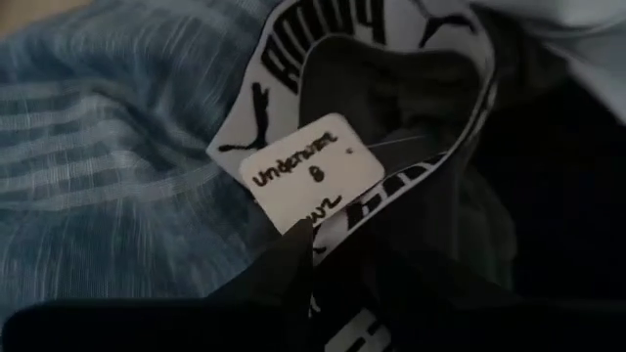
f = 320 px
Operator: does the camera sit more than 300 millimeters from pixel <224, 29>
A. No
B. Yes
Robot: A
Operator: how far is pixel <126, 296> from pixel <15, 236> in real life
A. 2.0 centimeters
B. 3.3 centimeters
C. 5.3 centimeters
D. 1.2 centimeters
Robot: C
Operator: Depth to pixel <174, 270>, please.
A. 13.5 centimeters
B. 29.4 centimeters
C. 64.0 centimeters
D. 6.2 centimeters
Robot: A
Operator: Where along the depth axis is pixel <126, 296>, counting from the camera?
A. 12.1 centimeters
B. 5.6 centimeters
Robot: A
